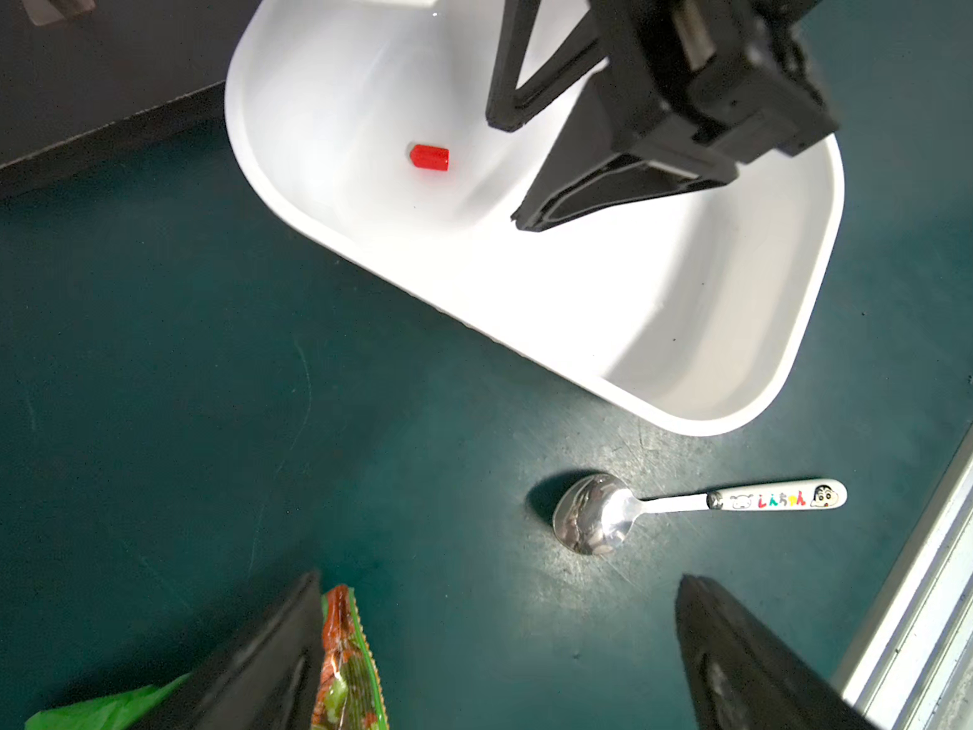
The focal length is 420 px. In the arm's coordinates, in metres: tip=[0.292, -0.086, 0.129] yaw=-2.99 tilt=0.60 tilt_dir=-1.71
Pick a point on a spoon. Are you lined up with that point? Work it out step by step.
Spoon: at (597, 511)
Spot straight below the gripper: (462, 497)
Gap right in the image ≈ 0.062 m
Gap up in the image ≈ -0.004 m
Image right, in the arm's axes = (cos(yaw), sin(yaw)) = (cos(-2.99), sin(-2.99)) = (-0.989, -0.151)
Image up, in the arm's axes = (-sin(yaw), cos(yaw)) = (0.151, -0.989)
Move = gap right × image right + gap up × image up = 0.062 × (-0.989, -0.151) + (-0.004) × (0.151, -0.989) = (-0.062, -0.005) m
Goal = tip + move = (0.292, -0.086) + (-0.062, -0.005) = (0.230, -0.091) m
Distance to move = √((-0.062)² + (-0.005)²) = 0.062 m
Lined up (within 0.02 m)? 0.062 ≥ 0.02, so no
